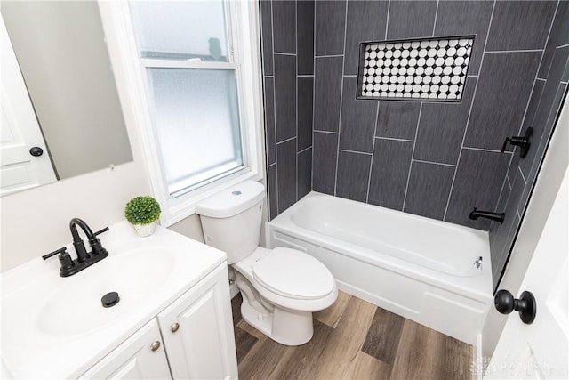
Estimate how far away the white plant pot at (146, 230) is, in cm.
114.1
